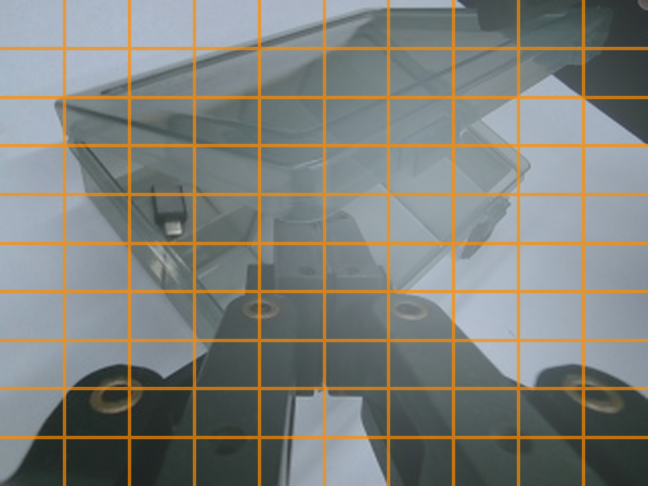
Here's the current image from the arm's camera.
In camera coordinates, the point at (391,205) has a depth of 20.3 cm.
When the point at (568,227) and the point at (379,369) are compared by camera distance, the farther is the point at (568,227).
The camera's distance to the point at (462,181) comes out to 22.8 cm.
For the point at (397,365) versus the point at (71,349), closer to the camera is the point at (397,365).
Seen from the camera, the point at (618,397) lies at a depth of 6.0 cm.
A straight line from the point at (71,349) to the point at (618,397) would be 16.6 cm long.
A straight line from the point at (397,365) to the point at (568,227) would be 29.0 cm long.
